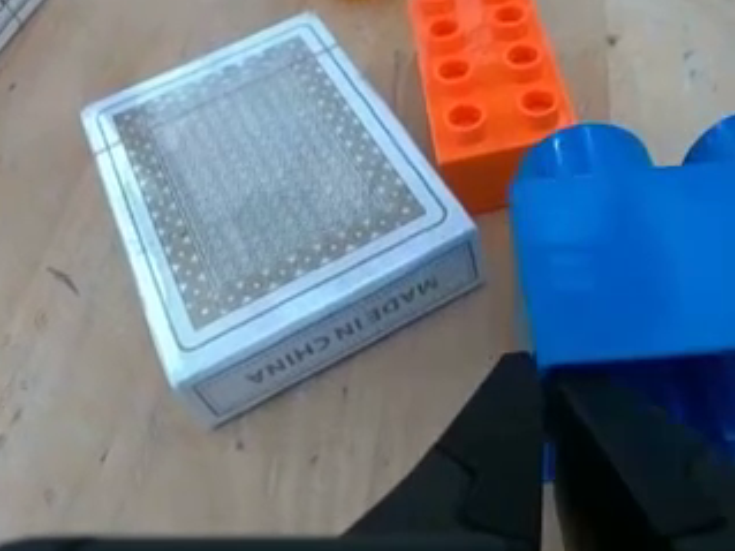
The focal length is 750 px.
Depth difference? the spot at (362,137) vs. the spot at (643,234). Use a full sentence. How much farther the spot at (362,137) is than the spot at (643,234) from the camera: 0.061 metres.
which of the spot at (358,305) and the spot at (72,148) does the camera see from farther away
Use a full sentence. In this photo, of the spot at (358,305) and the spot at (72,148), the more distant one is the spot at (72,148).
Find the distance between the spot at (289,176) and the spot at (316,386). Use a full sentence. The estimated distance from the spot at (316,386) to the spot at (289,176) is 0.047 metres.
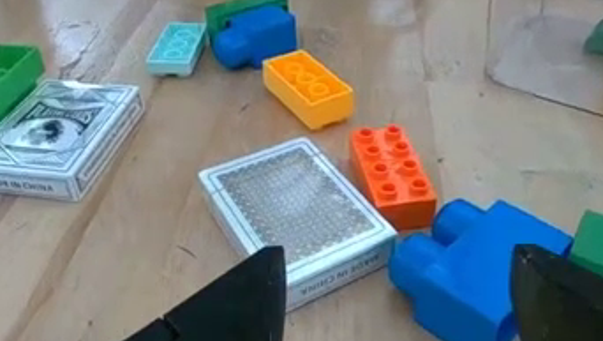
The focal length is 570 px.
Depth difference? the spot at (78,212) vs. the spot at (602,241). Use a full sentence. How much farther the spot at (78,212) is than the spot at (602,241) from the camera: 0.074 metres.
which of the spot at (318,158) and the spot at (355,122) does the camera see from farther away
Use a full sentence. In this photo, of the spot at (318,158) and the spot at (355,122), the more distant one is the spot at (355,122).
Find the distance between the spot at (602,241) and the spot at (152,23). Use a full sentence. The estimated distance from the spot at (152,23) to the spot at (602,241) is 0.391 metres.
